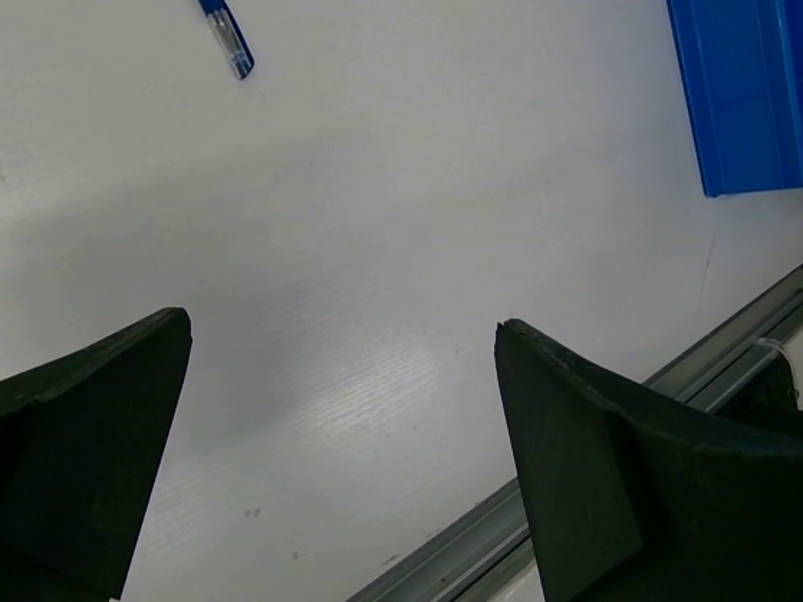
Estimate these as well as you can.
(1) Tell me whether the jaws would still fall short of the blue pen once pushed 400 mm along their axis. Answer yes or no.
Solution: no
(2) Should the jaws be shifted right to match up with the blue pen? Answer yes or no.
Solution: no
